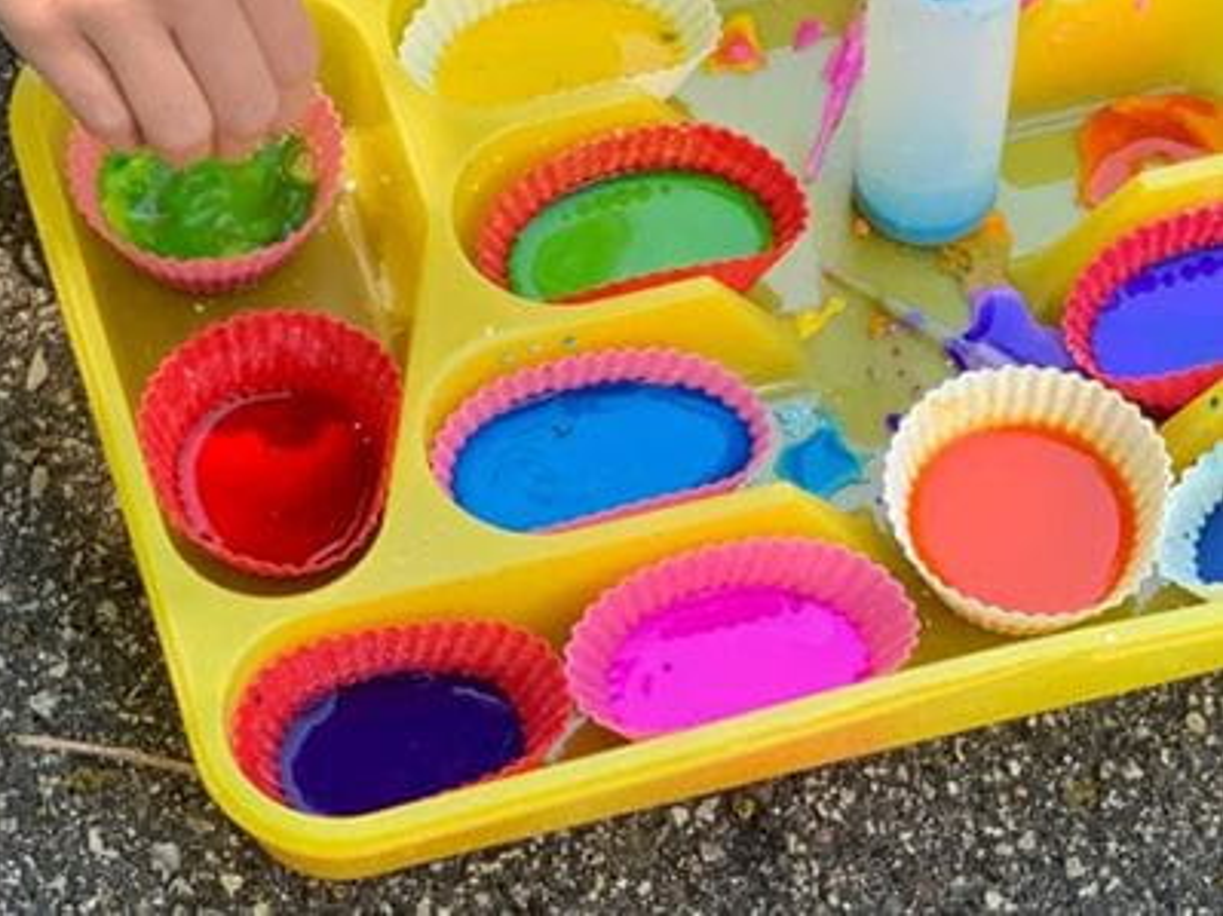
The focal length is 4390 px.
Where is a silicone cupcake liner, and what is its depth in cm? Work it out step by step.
Pixel: (614, 372)
Endpoints: (449, 415), (767, 415)
Span in pixels = 767 - 449 = 318 px
True span ≈ 7.4 cm
Depth = focal length * true span / span in pixels = 4390 * 7.4 / 318 = 102.2 cm
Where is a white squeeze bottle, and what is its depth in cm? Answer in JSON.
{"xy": [936, 62], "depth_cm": 99.4}
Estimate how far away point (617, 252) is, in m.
1.05
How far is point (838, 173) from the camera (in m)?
1.07
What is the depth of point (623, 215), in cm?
105.2
